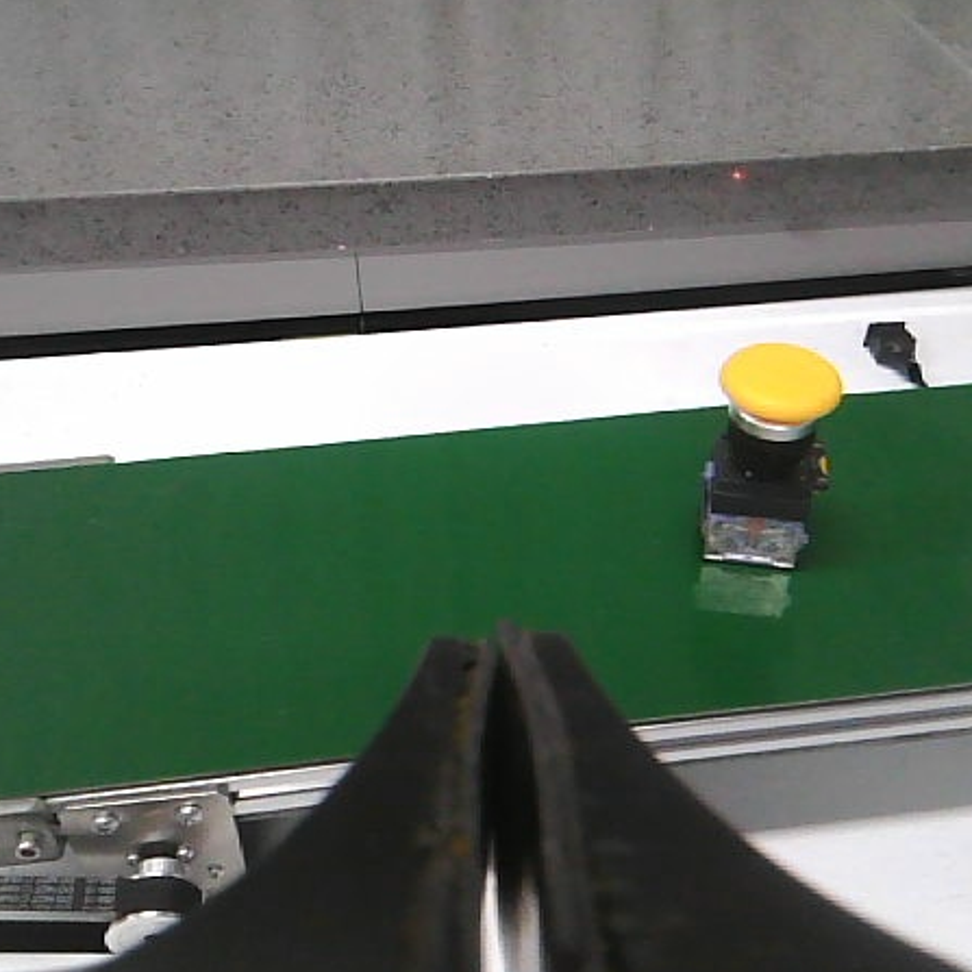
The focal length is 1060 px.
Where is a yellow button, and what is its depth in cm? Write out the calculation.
Position in the image: (779, 383)
Opposite edges: (720, 384), (840, 384)
Size in pixels = 840 - 720 = 120 px
Real size ~ 3.7 cm
Depth = focal length * real size / size in pixels = 1060 * 3.7 / 120 = 32.7 cm
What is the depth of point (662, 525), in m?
0.396
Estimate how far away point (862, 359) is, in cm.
59.1
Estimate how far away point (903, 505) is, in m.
0.402
